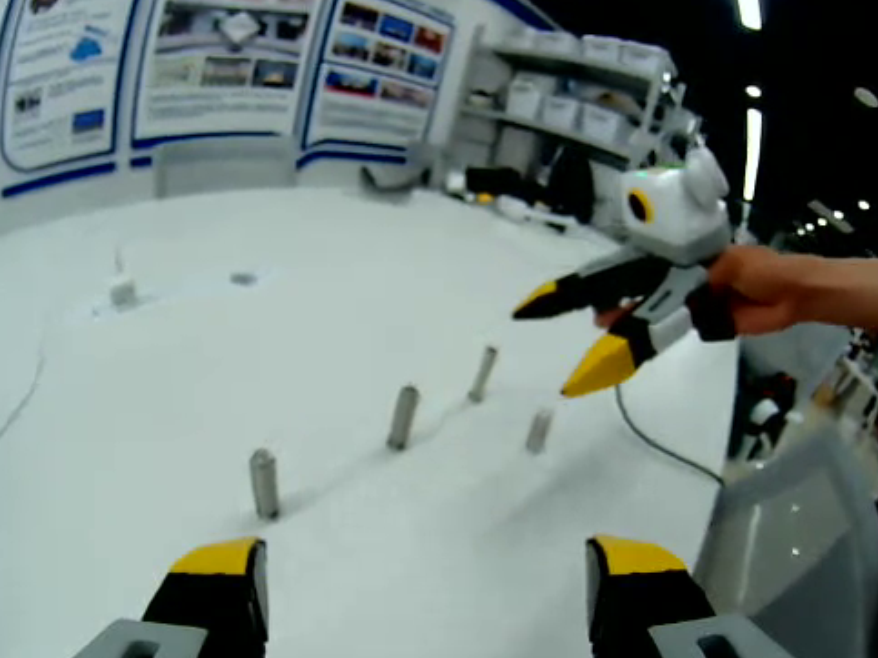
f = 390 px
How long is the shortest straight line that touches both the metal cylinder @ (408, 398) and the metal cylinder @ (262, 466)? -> Around 10 cm.
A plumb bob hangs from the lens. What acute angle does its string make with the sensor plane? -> Around 28°.
